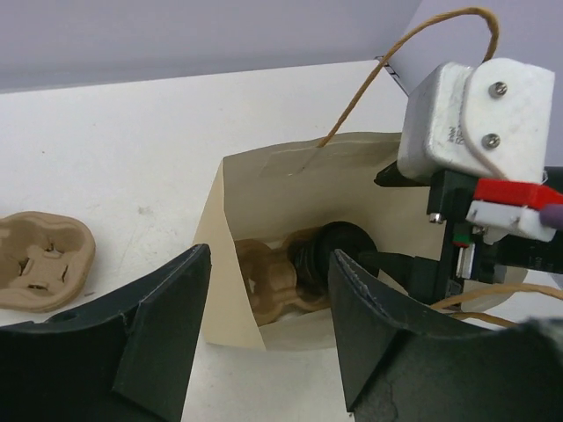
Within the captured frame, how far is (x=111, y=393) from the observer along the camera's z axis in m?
0.07

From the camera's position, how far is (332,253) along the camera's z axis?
0.479 feet

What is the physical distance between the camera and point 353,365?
3.84 inches

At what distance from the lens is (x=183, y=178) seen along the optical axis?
1.723 ft

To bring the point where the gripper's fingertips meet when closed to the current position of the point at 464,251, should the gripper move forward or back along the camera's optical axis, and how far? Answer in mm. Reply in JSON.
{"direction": "forward", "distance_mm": 25}

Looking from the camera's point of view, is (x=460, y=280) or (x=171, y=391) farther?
(x=460, y=280)

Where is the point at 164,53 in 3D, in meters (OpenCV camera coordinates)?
(-0.207, -0.290, 0.614)

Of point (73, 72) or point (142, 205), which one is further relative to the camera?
point (73, 72)

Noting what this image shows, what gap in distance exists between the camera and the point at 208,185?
20.90 inches

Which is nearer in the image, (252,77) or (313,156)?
(313,156)

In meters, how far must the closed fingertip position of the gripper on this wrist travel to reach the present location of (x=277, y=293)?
0.29

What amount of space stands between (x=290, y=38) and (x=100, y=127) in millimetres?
414

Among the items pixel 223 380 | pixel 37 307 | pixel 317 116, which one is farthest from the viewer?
pixel 317 116

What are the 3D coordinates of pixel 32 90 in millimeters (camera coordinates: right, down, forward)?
(-388, -197, 538)

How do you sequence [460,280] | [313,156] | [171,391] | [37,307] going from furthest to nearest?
[37,307]
[313,156]
[460,280]
[171,391]

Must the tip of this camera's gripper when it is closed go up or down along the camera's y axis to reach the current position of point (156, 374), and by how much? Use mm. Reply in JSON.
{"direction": "down", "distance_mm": 25}

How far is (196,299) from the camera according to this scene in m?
0.13

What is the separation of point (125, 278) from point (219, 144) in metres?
0.26

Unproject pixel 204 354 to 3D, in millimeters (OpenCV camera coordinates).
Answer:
(-90, 167, 411)

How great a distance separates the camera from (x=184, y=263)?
0.12 m

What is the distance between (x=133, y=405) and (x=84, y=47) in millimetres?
628

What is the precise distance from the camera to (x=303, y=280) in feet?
1.39

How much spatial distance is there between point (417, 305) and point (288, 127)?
58.3 cm

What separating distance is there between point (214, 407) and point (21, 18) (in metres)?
0.58

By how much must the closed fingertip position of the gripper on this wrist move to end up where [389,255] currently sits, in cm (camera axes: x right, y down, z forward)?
(8.1, 1.1, 9.0)

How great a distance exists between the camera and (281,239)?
1.470 ft

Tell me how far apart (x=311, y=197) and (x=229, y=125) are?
0.29m
